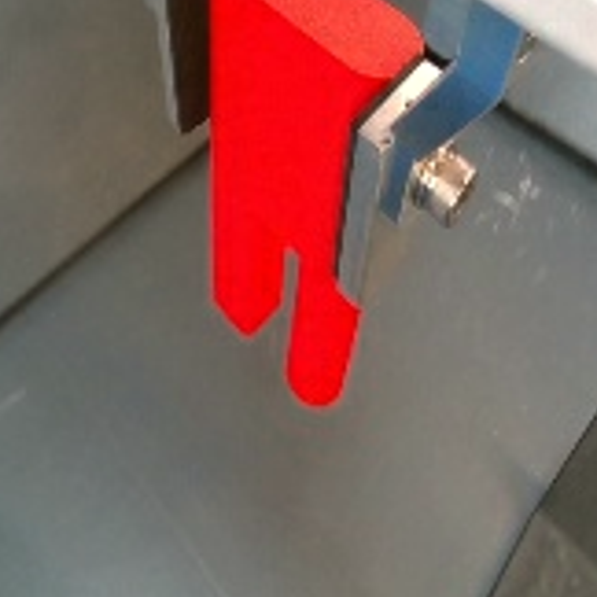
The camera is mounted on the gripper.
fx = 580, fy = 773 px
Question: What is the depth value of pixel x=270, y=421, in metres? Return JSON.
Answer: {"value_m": 0.246}

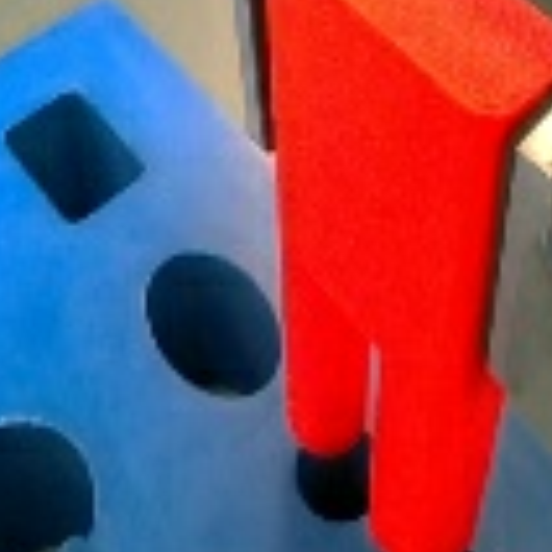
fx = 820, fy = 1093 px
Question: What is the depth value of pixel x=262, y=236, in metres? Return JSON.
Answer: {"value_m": 0.247}

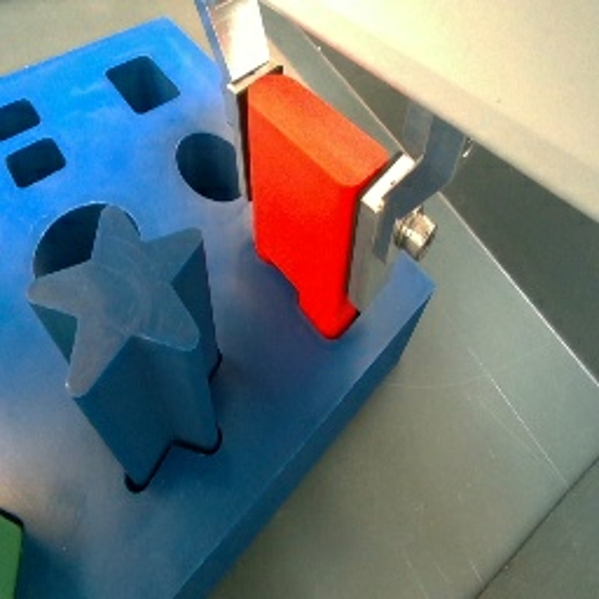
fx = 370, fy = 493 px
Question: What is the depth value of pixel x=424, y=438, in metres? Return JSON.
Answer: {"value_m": 0.182}

